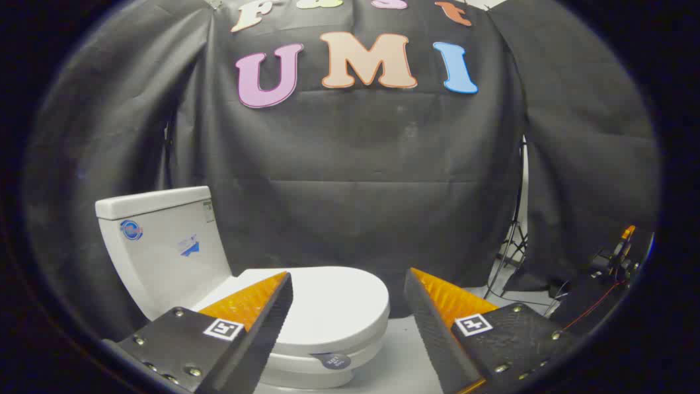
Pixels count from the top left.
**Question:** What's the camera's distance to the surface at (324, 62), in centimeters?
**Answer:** Roughly 68.2 centimeters from the viewpoint.

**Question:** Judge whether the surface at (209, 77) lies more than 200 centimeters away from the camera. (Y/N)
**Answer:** N

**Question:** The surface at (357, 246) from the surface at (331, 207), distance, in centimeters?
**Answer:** Approximately 19.1 centimeters.

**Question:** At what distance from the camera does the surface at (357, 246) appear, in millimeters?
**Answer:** The surface at (357, 246) sits about 779 millimeters away.

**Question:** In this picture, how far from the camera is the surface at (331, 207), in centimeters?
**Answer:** Maybe 76.7 centimeters.

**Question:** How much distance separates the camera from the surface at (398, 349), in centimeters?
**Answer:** It's roughly 55.7 centimeters from the lens.

